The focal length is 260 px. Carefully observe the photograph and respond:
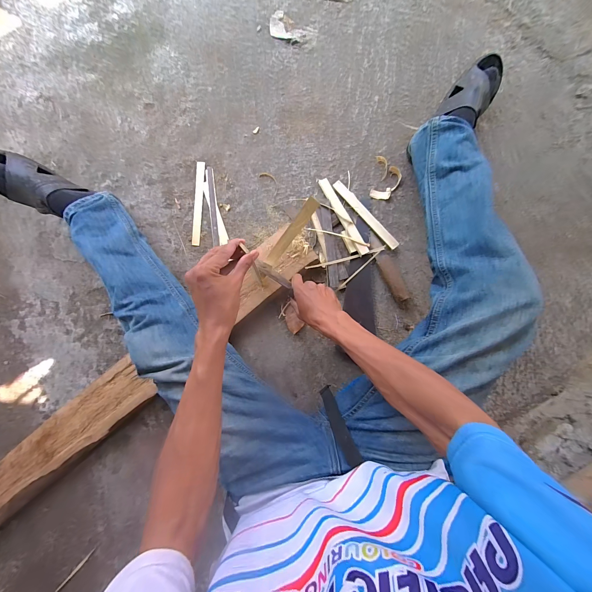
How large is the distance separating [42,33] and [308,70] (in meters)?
0.77

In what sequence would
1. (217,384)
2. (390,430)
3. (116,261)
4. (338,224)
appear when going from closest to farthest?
(217,384)
(390,430)
(116,261)
(338,224)

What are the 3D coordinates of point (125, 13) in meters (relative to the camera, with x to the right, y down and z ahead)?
(-0.482, -0.798, 0.726)

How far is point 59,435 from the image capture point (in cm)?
61.9

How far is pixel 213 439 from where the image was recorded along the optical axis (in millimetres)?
337

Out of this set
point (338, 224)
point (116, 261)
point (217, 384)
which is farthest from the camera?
point (338, 224)

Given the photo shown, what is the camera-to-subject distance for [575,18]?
2.148 feet

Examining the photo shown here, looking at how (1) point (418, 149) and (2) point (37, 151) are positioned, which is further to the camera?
(2) point (37, 151)

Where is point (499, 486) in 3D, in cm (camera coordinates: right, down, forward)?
(16.8, 15.7, 21.2)

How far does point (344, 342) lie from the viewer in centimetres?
41.7

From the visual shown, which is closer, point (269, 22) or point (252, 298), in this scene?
point (252, 298)

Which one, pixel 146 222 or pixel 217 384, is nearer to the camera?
pixel 217 384

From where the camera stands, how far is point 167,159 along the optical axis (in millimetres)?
705

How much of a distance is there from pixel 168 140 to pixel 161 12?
36.5 centimetres

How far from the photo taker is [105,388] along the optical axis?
63.1 cm

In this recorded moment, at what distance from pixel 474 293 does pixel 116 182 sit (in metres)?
0.89

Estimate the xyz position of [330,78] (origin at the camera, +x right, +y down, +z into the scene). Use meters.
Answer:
(0.092, -0.582, 0.688)

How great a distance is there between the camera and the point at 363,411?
440 millimetres

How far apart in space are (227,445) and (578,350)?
83.4cm

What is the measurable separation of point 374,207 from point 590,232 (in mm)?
519

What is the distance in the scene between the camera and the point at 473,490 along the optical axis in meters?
0.23

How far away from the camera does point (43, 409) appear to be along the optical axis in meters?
0.68

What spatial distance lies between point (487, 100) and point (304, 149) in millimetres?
432
